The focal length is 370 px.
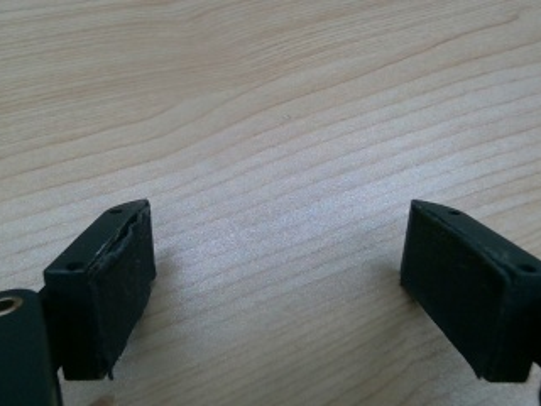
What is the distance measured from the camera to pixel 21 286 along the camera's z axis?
97 mm

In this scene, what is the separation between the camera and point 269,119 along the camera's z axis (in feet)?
0.434

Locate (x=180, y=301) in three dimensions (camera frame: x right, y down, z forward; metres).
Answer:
(-0.025, 0.027, 0.099)

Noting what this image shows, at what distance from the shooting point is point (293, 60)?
0.487 feet

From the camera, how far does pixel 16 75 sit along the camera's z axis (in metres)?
0.135

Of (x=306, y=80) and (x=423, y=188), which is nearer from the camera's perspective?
(x=423, y=188)

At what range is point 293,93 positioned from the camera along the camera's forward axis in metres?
0.139

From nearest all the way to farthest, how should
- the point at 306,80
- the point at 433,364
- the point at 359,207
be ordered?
the point at 433,364 < the point at 359,207 < the point at 306,80

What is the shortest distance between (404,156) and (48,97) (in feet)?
0.431

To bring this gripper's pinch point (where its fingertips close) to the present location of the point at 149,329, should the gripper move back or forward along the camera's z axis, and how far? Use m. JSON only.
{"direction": "back", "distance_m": 0.018}

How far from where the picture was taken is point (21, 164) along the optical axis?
11.6 cm

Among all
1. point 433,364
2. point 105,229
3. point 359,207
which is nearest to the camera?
point 105,229

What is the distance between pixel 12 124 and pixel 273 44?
10.5 cm

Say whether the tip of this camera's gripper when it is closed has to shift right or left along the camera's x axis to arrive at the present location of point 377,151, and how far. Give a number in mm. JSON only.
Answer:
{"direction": "right", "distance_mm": 35}

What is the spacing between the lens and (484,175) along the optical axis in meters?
0.127

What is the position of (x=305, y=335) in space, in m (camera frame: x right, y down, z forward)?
(0.009, 0.035, 0.097)

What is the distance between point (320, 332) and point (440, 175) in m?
0.067

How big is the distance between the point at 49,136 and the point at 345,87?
11.0cm

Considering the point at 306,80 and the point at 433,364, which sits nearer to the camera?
the point at 433,364

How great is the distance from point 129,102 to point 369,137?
0.088m

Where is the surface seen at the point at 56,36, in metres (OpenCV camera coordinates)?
(-0.091, -0.071, 0.148)

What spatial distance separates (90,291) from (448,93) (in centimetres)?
14.2

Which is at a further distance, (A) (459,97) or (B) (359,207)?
(A) (459,97)

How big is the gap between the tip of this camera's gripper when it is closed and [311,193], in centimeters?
1.6

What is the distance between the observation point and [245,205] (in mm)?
115

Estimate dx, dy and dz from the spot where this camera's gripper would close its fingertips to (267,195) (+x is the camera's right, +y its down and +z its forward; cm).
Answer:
(-0.2, -0.9, 0.4)

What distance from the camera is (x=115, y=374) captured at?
8.9 cm
